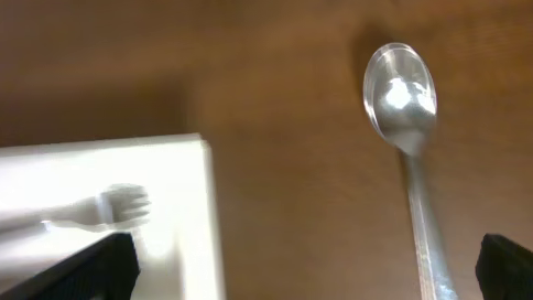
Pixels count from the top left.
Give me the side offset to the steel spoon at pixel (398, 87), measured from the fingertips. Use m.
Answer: Something like 0.061 m right.
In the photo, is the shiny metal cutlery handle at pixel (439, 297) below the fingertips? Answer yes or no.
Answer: Yes.
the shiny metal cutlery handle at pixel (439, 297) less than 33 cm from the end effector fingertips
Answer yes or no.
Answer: Yes
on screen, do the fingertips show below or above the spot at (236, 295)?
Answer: The fingertips appear above the spot at (236, 295) in the picture.
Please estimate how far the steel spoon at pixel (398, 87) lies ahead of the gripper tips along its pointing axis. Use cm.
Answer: 15.1 cm or so.
